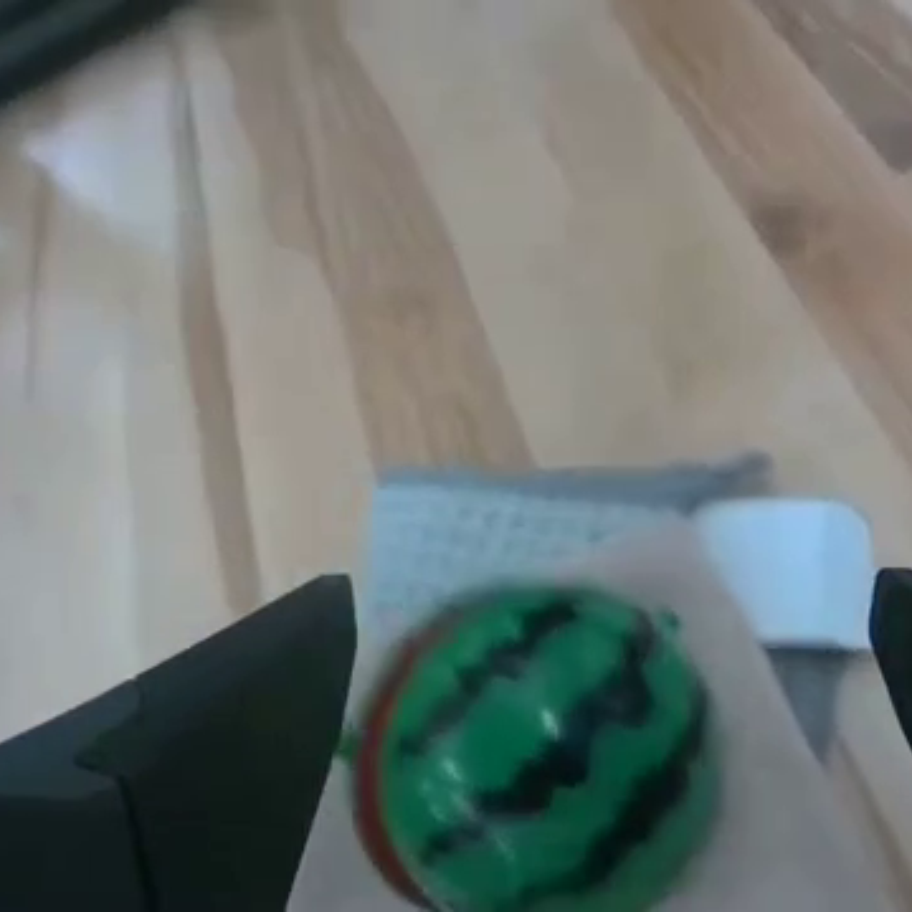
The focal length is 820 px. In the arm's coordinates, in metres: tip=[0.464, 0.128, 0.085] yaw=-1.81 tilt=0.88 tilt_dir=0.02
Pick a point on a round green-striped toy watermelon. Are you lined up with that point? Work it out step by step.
Round green-striped toy watermelon: pixel (530, 743)
Spot straight below the gripper: (655, 656)
Gap right in the image ≈ -0.017 m
Gap up in the image ≈ -0.014 m
Image right, in the arm's axes = (cos(yaw), sin(yaw)) = (cos(-1.81), sin(-1.81)) = (-0.237, -0.972)
Image up, in the arm's axes = (-sin(yaw), cos(yaw)) = (0.972, -0.237)
Move = gap right × image right + gap up × image up = -0.017 × (-0.237, -0.972) + (-0.014) × (0.972, -0.237) = (-0.010, 0.020) m
Goal = tip + move = (0.464, 0.128) + (-0.010, 0.020) = (0.454, 0.148) m
Length of the move = √((-0.010)² + 0.020²) = 0.022 m
Lined up (within 0.02 m)? 0.022 ≥ 0.02, so no
